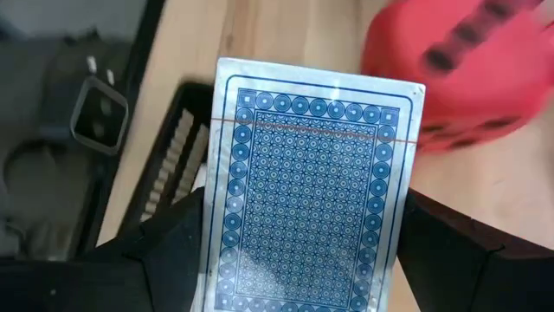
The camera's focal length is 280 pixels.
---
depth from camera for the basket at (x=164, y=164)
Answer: around 17.5 centimetres
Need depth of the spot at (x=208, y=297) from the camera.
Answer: around 9.0 centimetres
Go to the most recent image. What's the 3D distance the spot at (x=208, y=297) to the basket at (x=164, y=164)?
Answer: around 10.5 centimetres
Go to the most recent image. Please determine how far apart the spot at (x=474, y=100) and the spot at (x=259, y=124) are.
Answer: around 10.9 centimetres
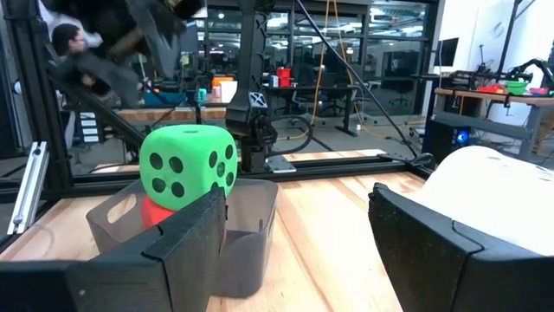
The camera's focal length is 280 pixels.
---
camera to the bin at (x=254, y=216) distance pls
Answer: around 39.0 centimetres
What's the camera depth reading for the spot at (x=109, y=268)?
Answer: around 4.2 centimetres
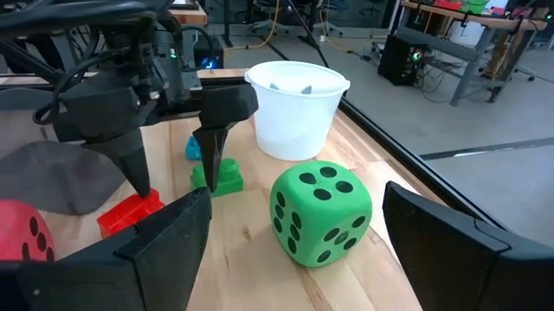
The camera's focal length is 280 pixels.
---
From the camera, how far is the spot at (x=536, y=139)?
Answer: around 230.5 centimetres
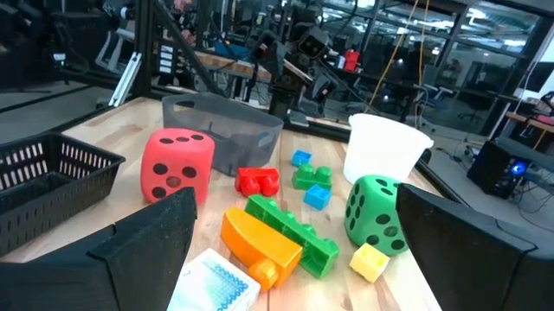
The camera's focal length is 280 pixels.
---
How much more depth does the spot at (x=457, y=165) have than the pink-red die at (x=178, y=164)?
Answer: around 314.3 centimetres
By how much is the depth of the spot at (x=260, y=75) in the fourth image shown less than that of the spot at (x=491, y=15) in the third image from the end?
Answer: 198.8 centimetres
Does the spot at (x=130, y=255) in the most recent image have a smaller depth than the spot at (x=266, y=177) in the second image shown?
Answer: yes
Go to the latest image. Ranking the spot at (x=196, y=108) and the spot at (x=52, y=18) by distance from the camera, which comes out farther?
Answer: the spot at (x=52, y=18)
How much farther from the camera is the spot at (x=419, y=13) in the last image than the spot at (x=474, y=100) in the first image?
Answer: 373.1 centimetres
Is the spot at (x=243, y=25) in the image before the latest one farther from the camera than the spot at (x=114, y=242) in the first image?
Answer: yes
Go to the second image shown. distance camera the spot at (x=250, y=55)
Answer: around 51.9 centimetres
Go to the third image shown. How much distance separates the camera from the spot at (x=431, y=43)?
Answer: around 295.9 centimetres
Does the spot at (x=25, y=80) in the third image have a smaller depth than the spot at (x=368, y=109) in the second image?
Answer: yes
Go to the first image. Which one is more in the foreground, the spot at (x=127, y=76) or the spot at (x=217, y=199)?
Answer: the spot at (x=217, y=199)
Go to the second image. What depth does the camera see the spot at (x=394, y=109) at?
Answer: around 503.4 centimetres
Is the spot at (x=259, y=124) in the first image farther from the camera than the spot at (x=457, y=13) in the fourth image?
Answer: no
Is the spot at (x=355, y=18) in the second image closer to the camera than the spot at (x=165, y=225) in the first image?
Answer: no
